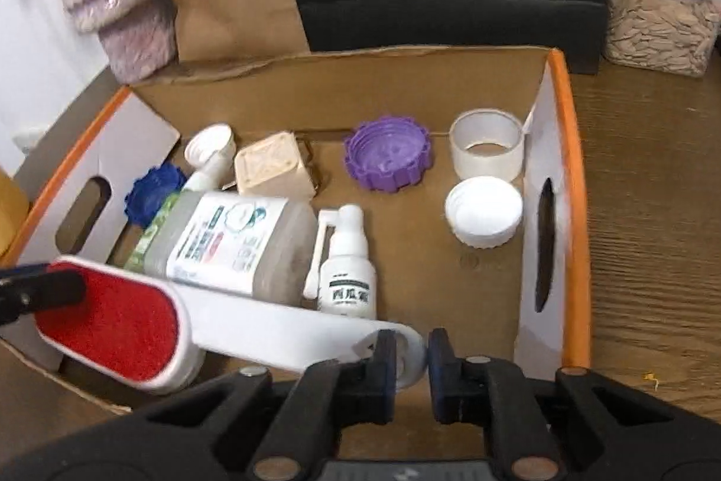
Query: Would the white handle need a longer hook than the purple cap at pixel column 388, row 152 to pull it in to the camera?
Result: no
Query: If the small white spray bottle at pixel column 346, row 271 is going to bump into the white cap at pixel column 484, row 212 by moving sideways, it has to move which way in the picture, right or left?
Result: right
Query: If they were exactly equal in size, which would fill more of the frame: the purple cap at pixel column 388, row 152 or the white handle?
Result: the white handle
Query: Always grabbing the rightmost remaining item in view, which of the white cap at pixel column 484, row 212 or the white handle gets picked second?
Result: the white handle
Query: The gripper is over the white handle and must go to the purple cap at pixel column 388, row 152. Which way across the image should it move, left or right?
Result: right
